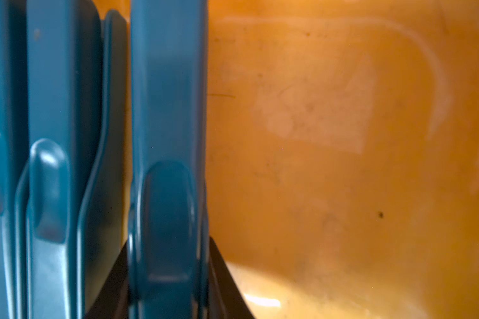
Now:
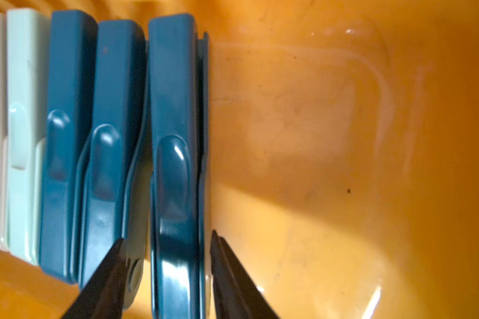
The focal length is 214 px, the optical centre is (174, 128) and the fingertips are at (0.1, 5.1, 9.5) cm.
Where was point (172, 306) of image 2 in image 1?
out of view
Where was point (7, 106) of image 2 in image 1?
out of view
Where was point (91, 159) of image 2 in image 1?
[31, 186]
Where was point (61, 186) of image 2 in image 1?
out of view
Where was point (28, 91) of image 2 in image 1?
out of view
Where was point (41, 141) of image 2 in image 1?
out of view
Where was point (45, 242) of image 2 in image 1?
out of view
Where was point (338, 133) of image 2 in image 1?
[368, 138]
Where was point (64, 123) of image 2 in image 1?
out of view
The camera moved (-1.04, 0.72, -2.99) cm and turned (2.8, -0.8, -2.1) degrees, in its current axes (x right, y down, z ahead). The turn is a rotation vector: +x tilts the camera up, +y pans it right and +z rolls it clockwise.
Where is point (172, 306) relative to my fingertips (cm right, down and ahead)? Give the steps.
Match in image 1: out of view, so can't triangulate
Estimated depth ≈ 8.8 cm
Right of the camera ≈ -0.1 cm
Down from the camera ≈ 6.8 cm
Offset = (right, down, depth) - fingertips = (-0.1, 6.8, 8.8) - (0.1, 5.1, 9.5) = (-0.2, 1.7, -0.7) cm
Is that point where the fingertips would close? maybe
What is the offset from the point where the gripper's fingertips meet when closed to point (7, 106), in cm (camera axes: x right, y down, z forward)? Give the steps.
Match in image 1: out of view, so can't triangulate
Estimated depth ≈ 12.7 cm
Right of the camera = (x - centre x) * depth / focal length = (7 - 174) * 12.7 / 214 = -9.9 cm
Down from the camera = (y - centre y) * depth / focal length = (106 - 128) * 12.7 / 214 = -1.3 cm
Offset = (right, down, depth) - fingertips = (-9.9, -1.3, 12.7) - (0.1, 5.1, 9.5) = (-10.0, -6.4, 3.2) cm
Is that point where the fingertips would close? no
